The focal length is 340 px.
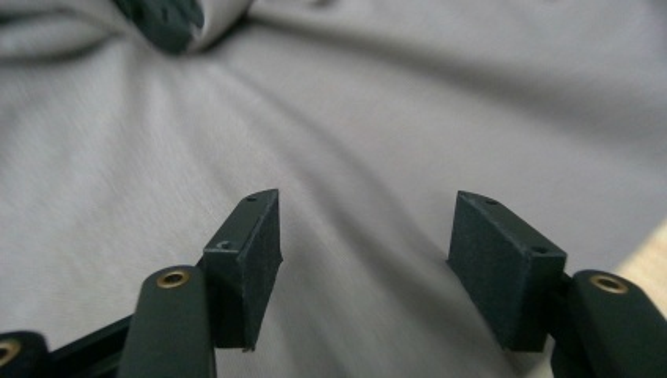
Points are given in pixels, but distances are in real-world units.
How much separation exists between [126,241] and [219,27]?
107 mm

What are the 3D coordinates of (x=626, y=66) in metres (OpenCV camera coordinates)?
(0.135, -0.056, 0.156)

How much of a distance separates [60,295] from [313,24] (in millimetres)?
155

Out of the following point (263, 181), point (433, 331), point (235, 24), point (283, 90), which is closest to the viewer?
point (433, 331)

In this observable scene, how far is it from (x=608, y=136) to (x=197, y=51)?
18.4 cm

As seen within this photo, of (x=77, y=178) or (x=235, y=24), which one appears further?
(x=235, y=24)

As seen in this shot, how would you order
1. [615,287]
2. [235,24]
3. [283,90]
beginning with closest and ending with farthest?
[615,287]
[283,90]
[235,24]

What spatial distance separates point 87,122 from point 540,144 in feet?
0.613

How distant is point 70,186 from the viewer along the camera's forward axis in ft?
0.419

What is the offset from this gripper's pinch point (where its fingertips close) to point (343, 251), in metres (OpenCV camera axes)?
(-0.005, 0.014, 0.002)

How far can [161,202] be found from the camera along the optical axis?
12.4 cm

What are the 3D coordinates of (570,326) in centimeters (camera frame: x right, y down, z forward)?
(4.3, 2.5, 6.2)

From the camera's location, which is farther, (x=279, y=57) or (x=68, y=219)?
(x=279, y=57)

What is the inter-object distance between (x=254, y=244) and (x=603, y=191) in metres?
0.128

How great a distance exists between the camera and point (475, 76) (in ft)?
0.507

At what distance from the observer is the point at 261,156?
13.4 centimetres

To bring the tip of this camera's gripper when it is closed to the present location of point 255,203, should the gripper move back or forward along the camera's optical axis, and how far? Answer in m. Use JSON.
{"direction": "back", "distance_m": 0.027}

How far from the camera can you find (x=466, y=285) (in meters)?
0.095

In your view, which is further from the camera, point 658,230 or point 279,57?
point 279,57

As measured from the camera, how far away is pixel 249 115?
144 mm

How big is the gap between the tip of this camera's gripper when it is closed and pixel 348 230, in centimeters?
1.0

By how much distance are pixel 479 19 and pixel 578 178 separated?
96 mm

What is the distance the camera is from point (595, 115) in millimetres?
142

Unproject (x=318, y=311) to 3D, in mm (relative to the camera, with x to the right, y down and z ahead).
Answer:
(-4, 38, 105)

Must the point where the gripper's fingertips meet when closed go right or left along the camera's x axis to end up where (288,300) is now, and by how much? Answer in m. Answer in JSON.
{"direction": "left", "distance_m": 0.023}

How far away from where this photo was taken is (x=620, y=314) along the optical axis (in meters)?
0.055

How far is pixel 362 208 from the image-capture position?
12.2cm
